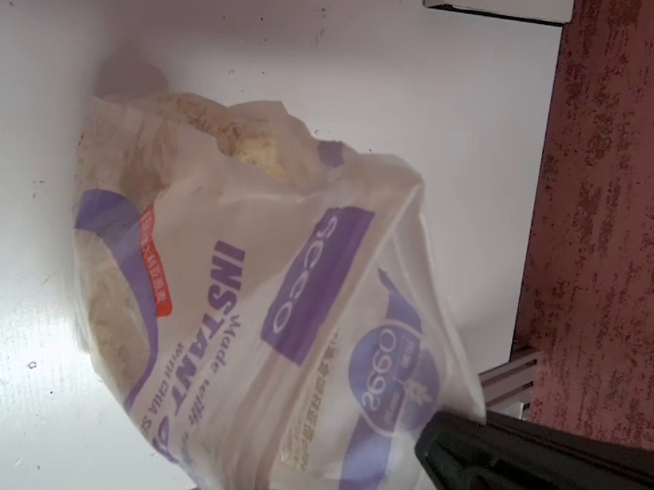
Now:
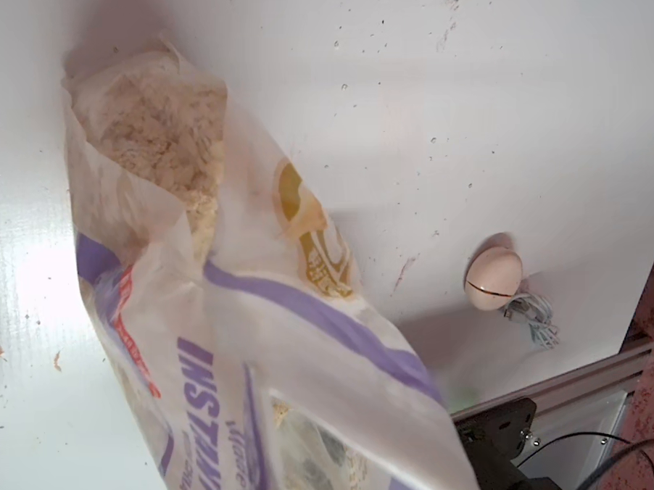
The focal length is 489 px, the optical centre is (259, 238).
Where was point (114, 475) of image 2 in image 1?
[0, 480]
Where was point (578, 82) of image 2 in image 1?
[433, 96]
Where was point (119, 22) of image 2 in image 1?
out of view
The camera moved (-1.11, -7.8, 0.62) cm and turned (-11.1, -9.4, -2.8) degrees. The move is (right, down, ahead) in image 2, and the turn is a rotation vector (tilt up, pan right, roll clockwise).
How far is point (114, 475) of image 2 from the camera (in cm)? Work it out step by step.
Match in image 1: (0, 480)
Lens distortion: small, but non-square pixels can throw off triangulation
Depth by eye ~ 32.0 cm
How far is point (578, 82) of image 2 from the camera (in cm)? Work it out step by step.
Match in image 1: (433, 96)
Lens distortion: small, but non-square pixels can throw off triangulation
Depth by eye ~ 37.0 cm
